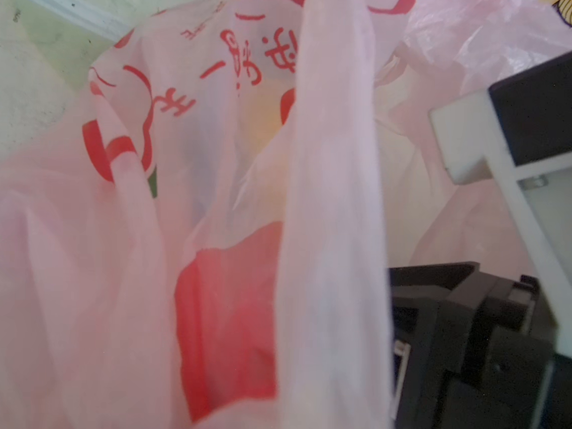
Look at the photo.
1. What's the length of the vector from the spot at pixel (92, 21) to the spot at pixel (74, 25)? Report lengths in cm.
1.2 cm
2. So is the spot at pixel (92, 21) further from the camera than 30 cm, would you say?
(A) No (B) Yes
(A)
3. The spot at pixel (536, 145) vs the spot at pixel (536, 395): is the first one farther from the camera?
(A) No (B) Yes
(B)
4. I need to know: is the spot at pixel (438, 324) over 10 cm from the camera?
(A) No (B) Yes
(B)
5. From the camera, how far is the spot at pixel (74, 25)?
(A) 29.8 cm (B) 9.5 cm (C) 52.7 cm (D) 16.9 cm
(D)
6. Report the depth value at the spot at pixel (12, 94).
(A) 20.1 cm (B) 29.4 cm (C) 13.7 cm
(C)
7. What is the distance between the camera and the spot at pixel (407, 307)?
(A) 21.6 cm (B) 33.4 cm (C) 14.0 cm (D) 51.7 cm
(C)
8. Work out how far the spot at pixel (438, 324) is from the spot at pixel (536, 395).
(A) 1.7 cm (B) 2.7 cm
(B)
